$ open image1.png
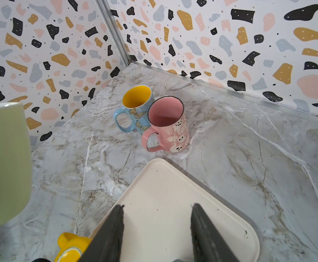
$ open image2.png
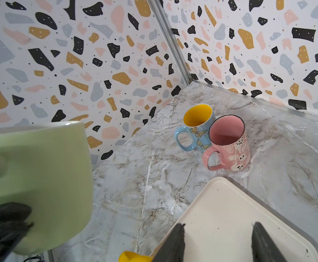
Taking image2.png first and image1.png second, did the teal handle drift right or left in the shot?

left

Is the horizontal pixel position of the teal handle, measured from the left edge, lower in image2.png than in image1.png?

no

